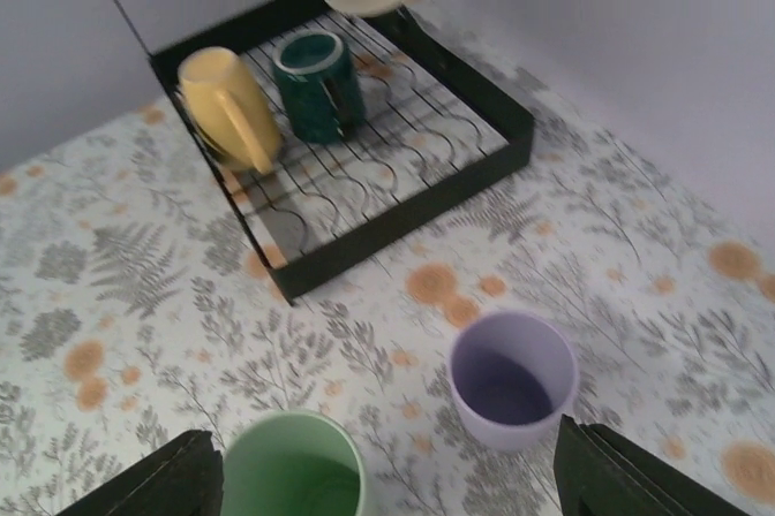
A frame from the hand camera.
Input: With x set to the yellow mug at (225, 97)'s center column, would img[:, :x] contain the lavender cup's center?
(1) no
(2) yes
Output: (1) no
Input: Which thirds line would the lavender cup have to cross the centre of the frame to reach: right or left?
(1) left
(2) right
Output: (1) left
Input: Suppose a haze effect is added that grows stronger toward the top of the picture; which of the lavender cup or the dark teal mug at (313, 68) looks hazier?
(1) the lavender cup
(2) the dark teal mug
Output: (2) the dark teal mug
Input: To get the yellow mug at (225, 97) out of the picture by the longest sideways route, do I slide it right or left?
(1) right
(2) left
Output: (1) right
